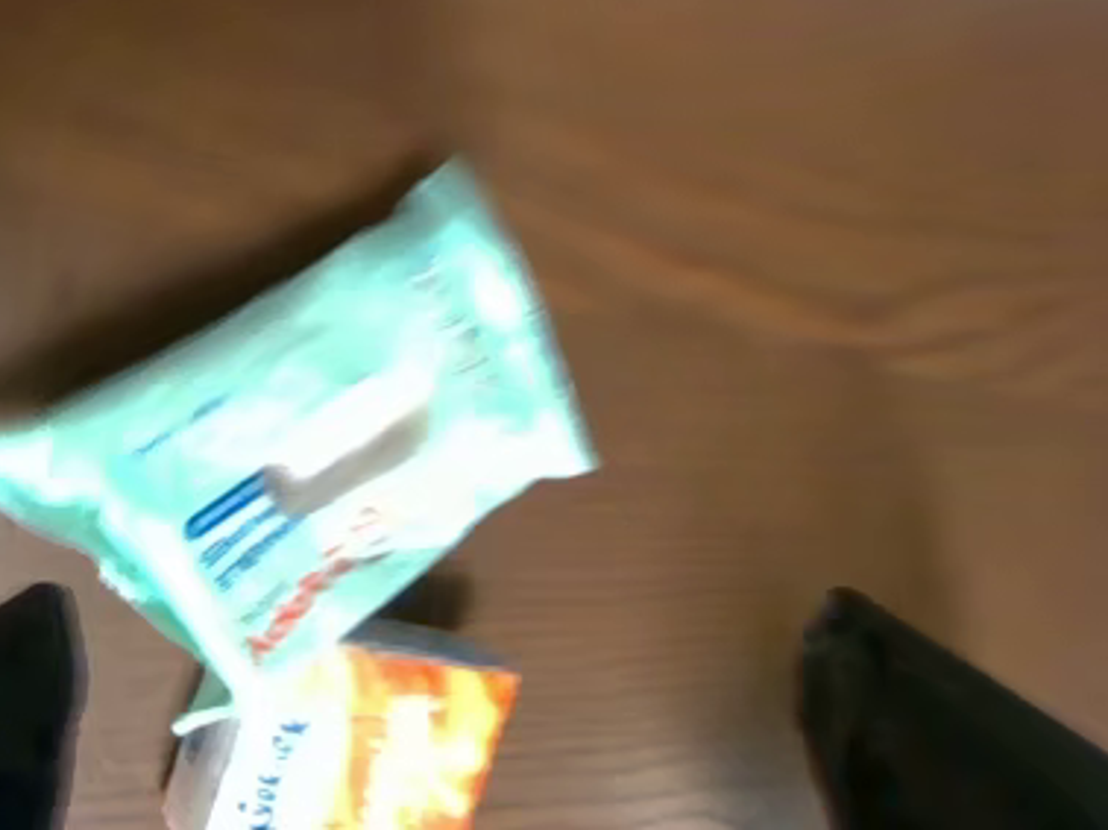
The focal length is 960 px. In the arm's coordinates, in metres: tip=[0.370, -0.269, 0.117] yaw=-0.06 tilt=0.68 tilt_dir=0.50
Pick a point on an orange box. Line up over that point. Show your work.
Orange box: at (367, 728)
Where the gripper would land: (127, 430)
Gap right in the image ≈ 0.050 m
Gap up in the image ≈ -0.073 m
Image right, in the arm's axes = (cos(yaw), sin(yaw)) = (cos(-0.06), sin(-0.06)) = (0.998, -0.060)
Image up, in the arm's axes = (-sin(yaw), cos(yaw)) = (0.060, 0.998)
Move = gap right · image right + gap up · image up = 0.050 · (0.998, -0.060) + (-0.073) · (0.060, 0.998) = (0.046, -0.076) m
New position = tip + move = (0.370, -0.269) + (0.046, -0.076) = (0.416, -0.345) m
Length of the move = √(0.046² + (-0.076)²) = 0.089 m
Lined up already (within 0.02 m)? 0.089 ≥ 0.02, so no
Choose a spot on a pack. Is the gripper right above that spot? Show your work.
Pack: at (297, 450)
Where the gripper would land: (127, 430)
Gap right in the image ≈ 0.033 m
Gap up in the image ≈ -0.007 m
Image right, in the arm's axes = (cos(yaw), sin(yaw)) = (cos(-0.06), sin(-0.06)) = (0.998, -0.060)
Image up, in the arm's axes = (-sin(yaw), cos(yaw)) = (0.060, 0.998)
Move = gap right · image right + gap up · image up = 0.033 · (0.998, -0.060) + (-0.007) · (0.060, 0.998) = (0.033, -0.009) m
New position = tip + move = (0.370, -0.269) + (0.033, -0.009) = (0.403, -0.278) m
Length of the move = √(0.033² + (-0.009)²) = 0.034 m
Lined up (within 0.02 m)? 0.034 ≥ 0.02, so no
